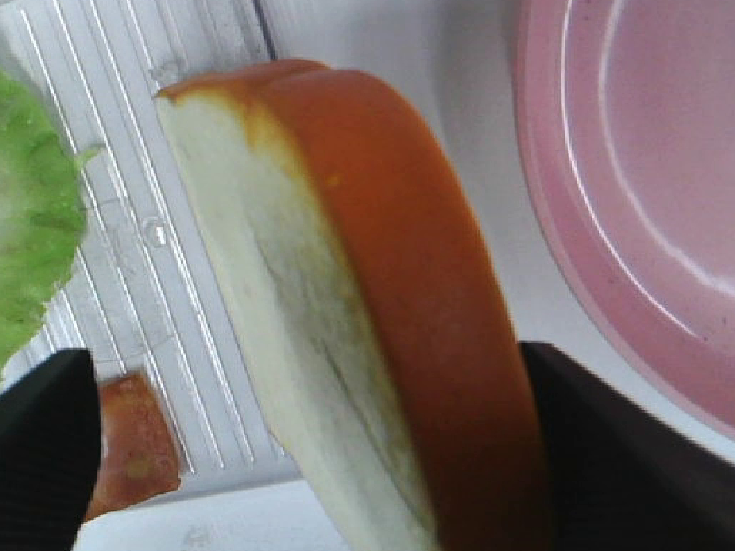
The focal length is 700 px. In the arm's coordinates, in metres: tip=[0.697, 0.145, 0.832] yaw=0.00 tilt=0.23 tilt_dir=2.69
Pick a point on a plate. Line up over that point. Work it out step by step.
Plate: pixel (637, 80)
Where the gripper would land: (360, 233)
Gap right in the image ≈ 0.071 m
Gap up in the image ≈ 0.048 m
Image right, in the arm's axes = (cos(yaw), sin(yaw)) = (cos(0.00), sin(0.00)) = (1.000, 0.000)
Image up, in the arm's axes = (-sin(yaw), cos(yaw)) = (0.000, 1.000)
Move = gap right × image right + gap up × image up = 0.071 × (1.000, 0.000) + 0.048 × (0.000, 1.000) = (0.071, 0.048) m
New position = tip + move = (0.697, 0.145) + (0.071, 0.048) = (0.768, 0.193) m
Length of the move = √(0.071² + 0.048²) = 0.086 m
Already lined up (within 0.02 m)? 0.086 ≥ 0.02, so no
